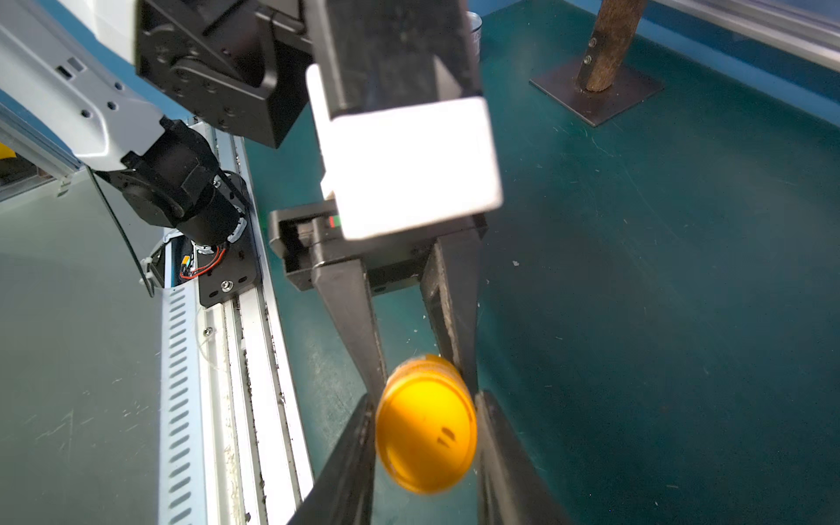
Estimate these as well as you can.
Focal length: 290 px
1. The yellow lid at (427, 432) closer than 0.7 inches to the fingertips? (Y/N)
Y
